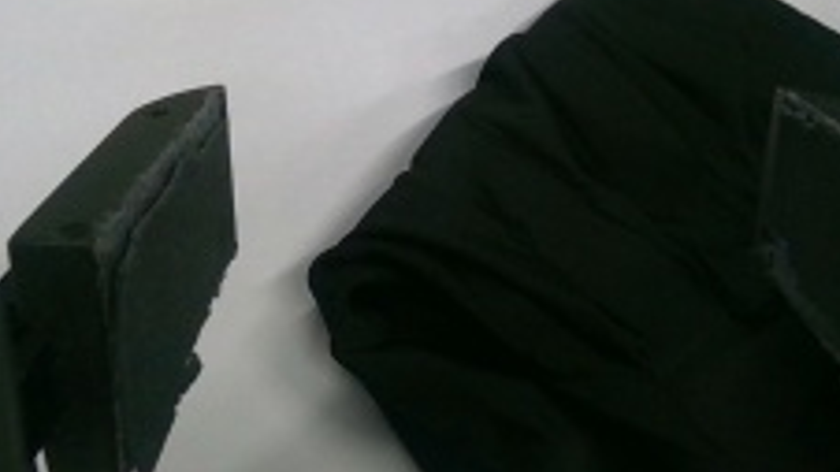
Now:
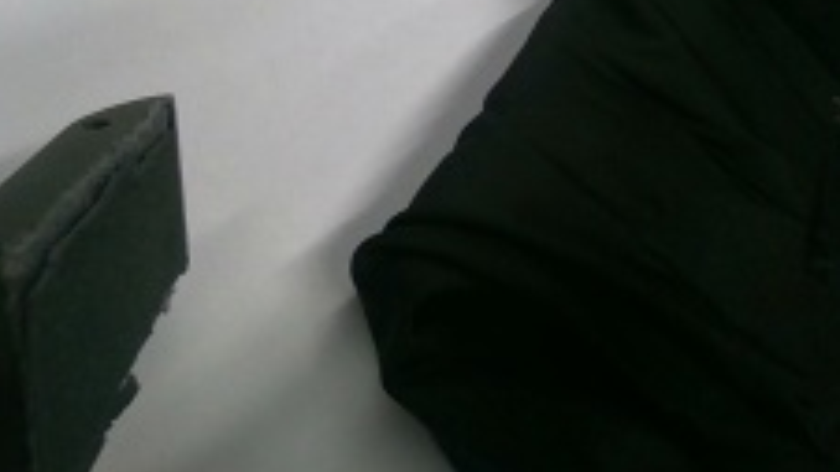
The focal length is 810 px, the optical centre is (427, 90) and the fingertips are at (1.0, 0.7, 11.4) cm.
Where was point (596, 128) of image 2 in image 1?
[498, 179]
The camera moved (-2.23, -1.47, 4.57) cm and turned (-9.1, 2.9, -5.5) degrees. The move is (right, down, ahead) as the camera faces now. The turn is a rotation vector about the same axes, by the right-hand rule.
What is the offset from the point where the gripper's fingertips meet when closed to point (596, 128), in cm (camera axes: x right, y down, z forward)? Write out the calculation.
Same point in image 1: (498, 179)
Lens distortion: small
Corrected for the turn = (498, 179) rotated by (9.1, -2.9, 5.5) degrees = (454, 54)
Disparity in x = 454 - 596 = -142 px
Pixels from centre = 454 - 427 = 27 px
Depth = (focal length × move right - pixels from centre × move ahead) / disparity = (810 × (-2.23) - 27 × 4.57) / (-142) = (-1806.3 - 123.39) / (-142) = -1929.69 / (-142) = 13.6 cm
Right of the camera = (x - centre x) × depth / focal length = (596 - 427) × 13.6 / 810 = 2.8 cm
Down from the camera = (y - centre y) × depth / focal length = (128 - 90) × 13.6 / 810 = 0.6 cm
Offset = (right, down, depth) - fingertips = (2.8, 0.6, 13.6) - (1.0, 0.7, 11.4) = (1.8, -0.1, 2.2) cm
Between the fingers? no
